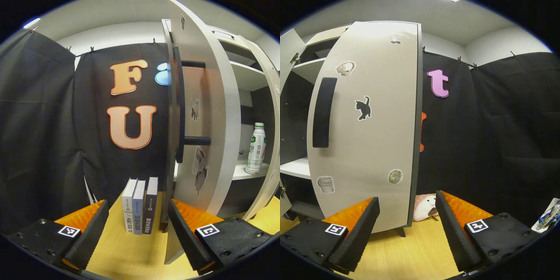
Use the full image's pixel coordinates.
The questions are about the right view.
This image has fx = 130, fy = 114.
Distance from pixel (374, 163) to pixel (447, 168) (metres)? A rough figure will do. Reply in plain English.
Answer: Measured in 3D, the distance from pixel (447, 168) to pixel (374, 163) is 0.71 m.
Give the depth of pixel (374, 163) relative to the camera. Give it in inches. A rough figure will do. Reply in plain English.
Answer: Pixel (374, 163) lies at roughly 11 in from the camera.
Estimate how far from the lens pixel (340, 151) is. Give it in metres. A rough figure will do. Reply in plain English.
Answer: In this image, the depth of pixel (340, 151) is roughly 0.23 m.
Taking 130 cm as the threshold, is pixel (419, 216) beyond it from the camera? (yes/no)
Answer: No
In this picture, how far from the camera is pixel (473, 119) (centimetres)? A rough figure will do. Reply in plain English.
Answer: The camera sees pixel (473, 119) at a depth of 96 cm.
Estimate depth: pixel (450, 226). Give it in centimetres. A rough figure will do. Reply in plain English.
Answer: Pixel (450, 226) has a depth from the camera of 8 cm.
